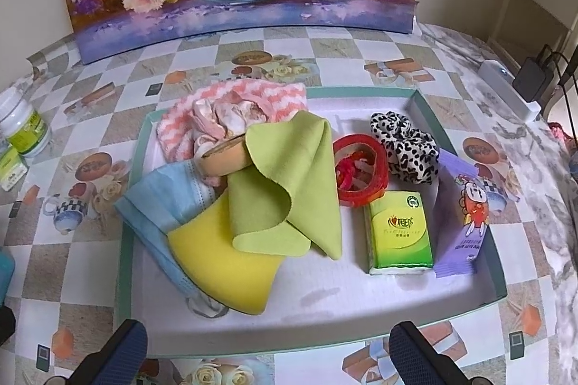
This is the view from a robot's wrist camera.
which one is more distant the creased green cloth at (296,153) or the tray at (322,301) tray
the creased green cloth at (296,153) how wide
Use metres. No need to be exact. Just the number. 0.06
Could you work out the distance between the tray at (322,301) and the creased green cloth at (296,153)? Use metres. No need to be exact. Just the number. 0.11
